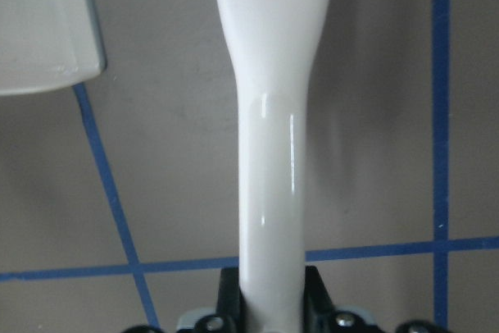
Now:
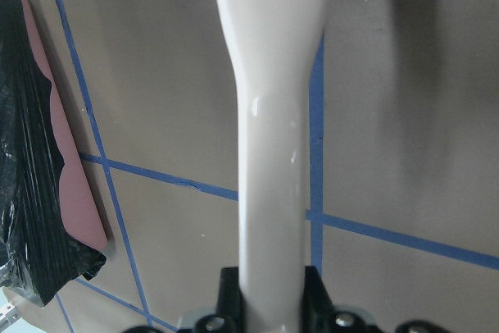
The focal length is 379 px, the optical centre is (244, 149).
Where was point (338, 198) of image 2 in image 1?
[147, 243]
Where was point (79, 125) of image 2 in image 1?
out of view
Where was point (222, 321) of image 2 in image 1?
on the gripper
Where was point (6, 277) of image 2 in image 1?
out of view
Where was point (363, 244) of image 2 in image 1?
[179, 279]
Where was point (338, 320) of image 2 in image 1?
on the gripper
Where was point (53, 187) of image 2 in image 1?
out of view
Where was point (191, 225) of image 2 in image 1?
[24, 317]
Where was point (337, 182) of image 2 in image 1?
[142, 230]
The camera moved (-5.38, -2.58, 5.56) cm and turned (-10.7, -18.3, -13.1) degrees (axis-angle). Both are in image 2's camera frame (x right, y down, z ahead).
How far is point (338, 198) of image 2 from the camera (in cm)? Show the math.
Match in image 1: (147, 243)
Lens distortion: small
With the camera's turn undone = (147, 243) rotated by (10.7, 18.3, 13.1) degrees = (261, 159)
Disparity in x = 261 - 338 = -77 px
Pixels from centre = 261 - 244 = 17 px
Depth = (focal length * move right - pixels from centre * move ahead) / disparity = (379 * (-5.38) - 17 * 5.56) / (-77) = (-2039.02 - 94.52) / (-77) = -2133.54 / (-77) = 27.7 cm
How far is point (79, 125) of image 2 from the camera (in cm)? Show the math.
Match in image 1: out of view, so can't triangulate
Estimated depth ≈ 40.1 cm
